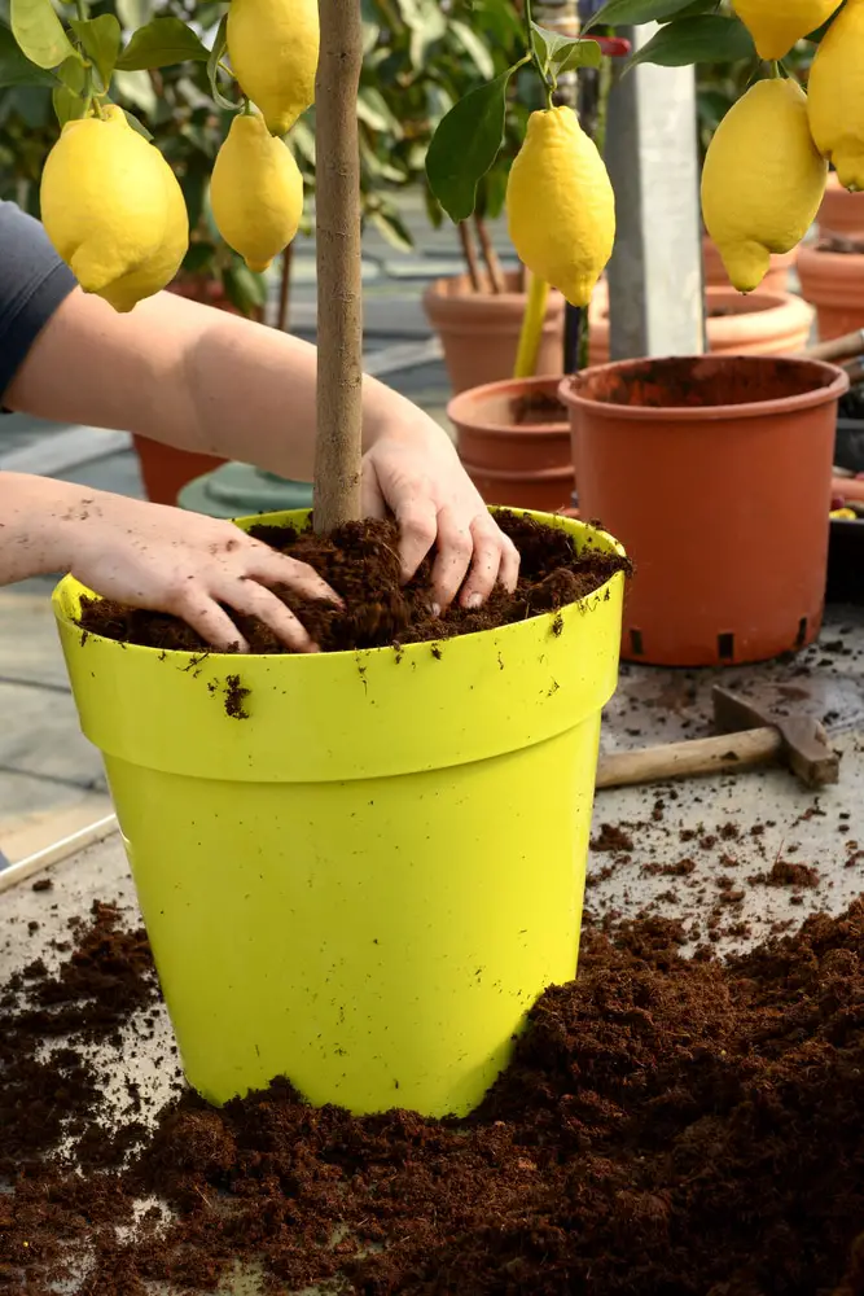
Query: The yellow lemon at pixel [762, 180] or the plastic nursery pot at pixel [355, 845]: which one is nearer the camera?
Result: the yellow lemon
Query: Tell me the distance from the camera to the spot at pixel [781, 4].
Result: 1.02m
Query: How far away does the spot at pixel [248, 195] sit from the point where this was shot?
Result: 1.18m
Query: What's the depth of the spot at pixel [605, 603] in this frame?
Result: 1.33m
